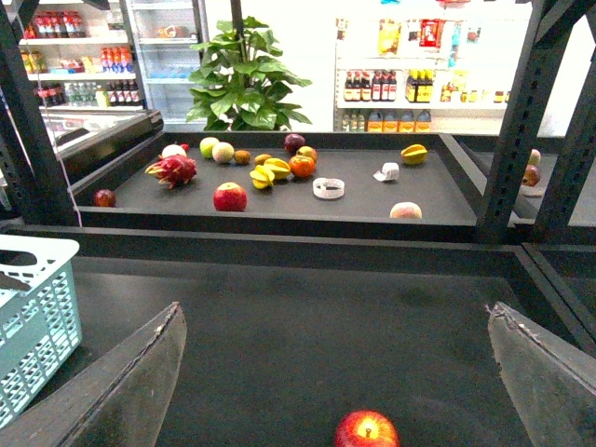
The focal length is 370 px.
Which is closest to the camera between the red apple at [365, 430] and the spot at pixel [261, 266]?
The red apple at [365, 430].
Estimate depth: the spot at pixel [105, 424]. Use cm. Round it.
~7 centimetres.
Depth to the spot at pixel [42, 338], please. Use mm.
~532 millimetres.
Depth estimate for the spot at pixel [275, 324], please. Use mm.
~684 millimetres.
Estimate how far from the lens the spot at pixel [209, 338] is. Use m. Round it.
~0.66 metres.
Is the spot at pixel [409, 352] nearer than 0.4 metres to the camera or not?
No.
